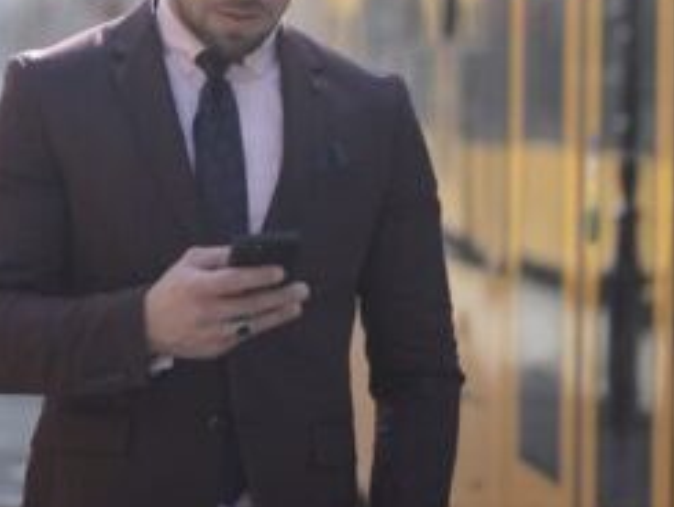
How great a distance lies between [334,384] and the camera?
3.08 m

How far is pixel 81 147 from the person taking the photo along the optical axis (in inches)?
118

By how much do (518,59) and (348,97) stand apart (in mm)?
3464

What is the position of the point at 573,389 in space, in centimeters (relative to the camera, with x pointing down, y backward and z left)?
(30, -594, -53)

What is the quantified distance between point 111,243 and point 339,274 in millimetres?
275

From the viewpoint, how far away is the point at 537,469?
20.6ft

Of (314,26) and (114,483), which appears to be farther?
(314,26)

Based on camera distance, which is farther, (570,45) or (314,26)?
(314,26)

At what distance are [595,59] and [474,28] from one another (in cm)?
136

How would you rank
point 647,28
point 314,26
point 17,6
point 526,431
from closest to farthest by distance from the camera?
1. point 647,28
2. point 526,431
3. point 314,26
4. point 17,6

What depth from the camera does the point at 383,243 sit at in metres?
3.17

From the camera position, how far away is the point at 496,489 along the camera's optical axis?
672 cm

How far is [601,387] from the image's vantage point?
18.7ft

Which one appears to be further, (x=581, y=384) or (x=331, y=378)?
(x=581, y=384)

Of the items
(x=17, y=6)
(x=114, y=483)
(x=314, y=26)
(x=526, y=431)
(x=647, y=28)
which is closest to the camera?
(x=114, y=483)

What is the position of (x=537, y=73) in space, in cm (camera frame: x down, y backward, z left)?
(-43, -634, -48)

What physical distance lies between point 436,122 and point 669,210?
2650mm

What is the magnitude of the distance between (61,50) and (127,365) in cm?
44

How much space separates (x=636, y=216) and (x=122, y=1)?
18.9 m

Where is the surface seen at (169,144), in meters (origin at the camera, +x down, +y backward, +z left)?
(-0.12, -3.02, 0.19)

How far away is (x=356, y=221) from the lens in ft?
10.2

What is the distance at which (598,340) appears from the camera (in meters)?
5.71

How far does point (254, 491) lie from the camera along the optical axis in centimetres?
299
